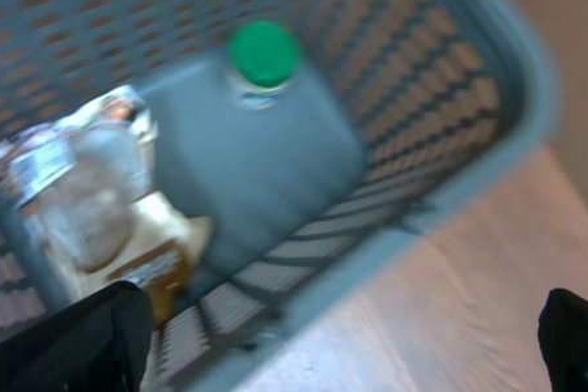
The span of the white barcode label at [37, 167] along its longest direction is 5.4 centimetres.
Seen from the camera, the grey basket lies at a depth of 32.2 centimetres.
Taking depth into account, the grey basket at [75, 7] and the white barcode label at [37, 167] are 15.5 centimetres apart.
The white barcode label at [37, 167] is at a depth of 38.0 centimetres.
